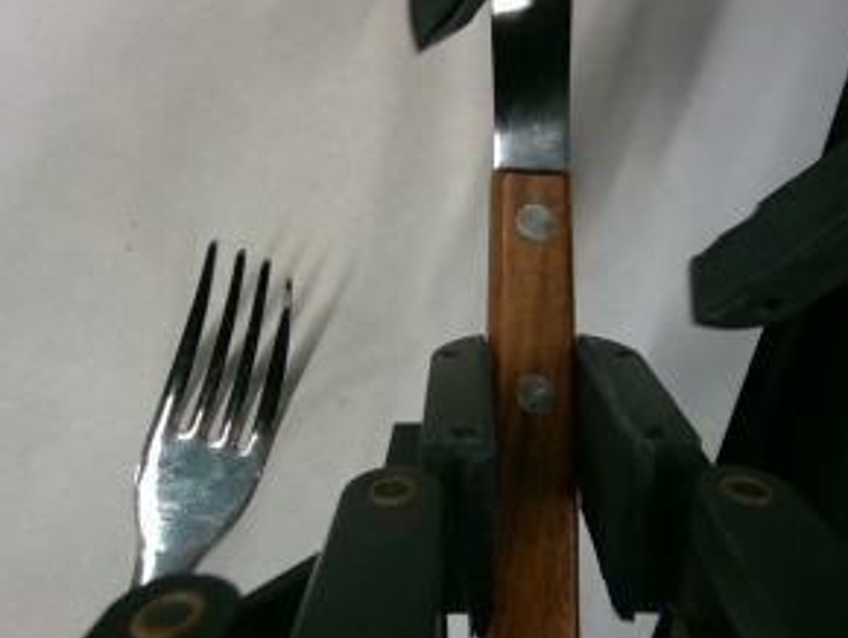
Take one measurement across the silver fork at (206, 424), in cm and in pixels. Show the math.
True span ≈ 2.4 cm
Endpoints: (160, 409), (271, 445)
Span in pixels = √((271 − 160)² + (445 − 409)²) = 117 px
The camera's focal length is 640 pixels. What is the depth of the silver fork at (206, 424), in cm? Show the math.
Distance = focal length × true span / span in pixels = 640 × 2.4 / 117 = 13.1 cm
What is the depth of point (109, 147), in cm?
13.6
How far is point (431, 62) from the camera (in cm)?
15.0
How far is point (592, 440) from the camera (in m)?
0.085
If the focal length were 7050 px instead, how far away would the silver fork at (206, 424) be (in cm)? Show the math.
Distance = focal length × true span / span in pixels = 7050 × 2.4 / 117 = 144.6 cm
